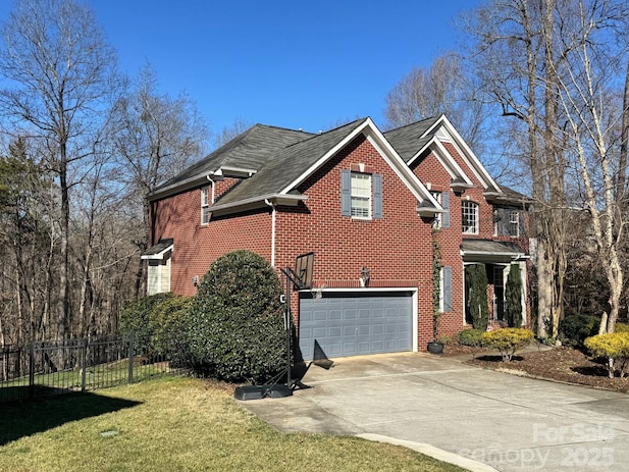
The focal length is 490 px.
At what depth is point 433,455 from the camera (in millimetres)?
6790

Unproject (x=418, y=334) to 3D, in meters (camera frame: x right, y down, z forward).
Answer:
(3.52, 3.35, 16.61)

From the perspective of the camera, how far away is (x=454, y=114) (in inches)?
1424

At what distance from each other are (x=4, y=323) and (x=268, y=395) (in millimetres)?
24794

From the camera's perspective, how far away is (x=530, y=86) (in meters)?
19.4

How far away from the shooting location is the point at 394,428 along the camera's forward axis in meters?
8.22

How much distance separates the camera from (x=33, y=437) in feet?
25.9

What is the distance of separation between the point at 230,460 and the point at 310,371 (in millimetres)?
6625

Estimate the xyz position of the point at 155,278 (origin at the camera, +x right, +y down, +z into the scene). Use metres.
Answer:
(-6.95, 1.87, 21.41)

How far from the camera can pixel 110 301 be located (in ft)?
107

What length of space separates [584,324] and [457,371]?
6807mm

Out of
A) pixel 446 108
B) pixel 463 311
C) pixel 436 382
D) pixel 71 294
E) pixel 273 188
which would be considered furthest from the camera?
pixel 446 108

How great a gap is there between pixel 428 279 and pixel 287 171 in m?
6.18

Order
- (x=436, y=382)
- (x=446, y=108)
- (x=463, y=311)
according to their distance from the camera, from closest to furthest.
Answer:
(x=436, y=382)
(x=463, y=311)
(x=446, y=108)

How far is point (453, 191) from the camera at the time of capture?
20243 mm

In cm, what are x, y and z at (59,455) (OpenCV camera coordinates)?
(-365, 314, 700)

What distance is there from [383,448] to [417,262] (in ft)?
33.8

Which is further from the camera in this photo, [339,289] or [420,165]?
[420,165]

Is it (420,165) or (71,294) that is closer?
(420,165)

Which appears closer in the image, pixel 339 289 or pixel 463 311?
pixel 339 289

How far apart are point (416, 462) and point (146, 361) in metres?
12.0

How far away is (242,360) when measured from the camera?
11.0m

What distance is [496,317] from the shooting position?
21.7 m
